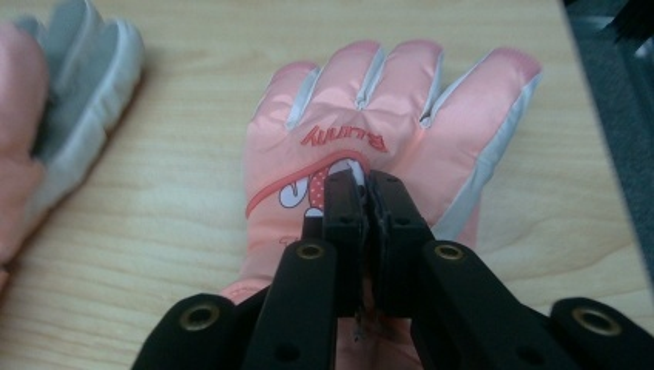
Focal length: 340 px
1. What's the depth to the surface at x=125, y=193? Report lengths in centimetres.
17.0
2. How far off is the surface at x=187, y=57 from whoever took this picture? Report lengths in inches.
8.3
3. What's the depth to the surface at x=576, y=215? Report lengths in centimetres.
15.3
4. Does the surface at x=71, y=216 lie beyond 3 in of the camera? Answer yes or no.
Yes.
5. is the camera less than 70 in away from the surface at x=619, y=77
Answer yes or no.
Yes.
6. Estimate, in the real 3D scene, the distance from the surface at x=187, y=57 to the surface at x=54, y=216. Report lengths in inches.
4.6
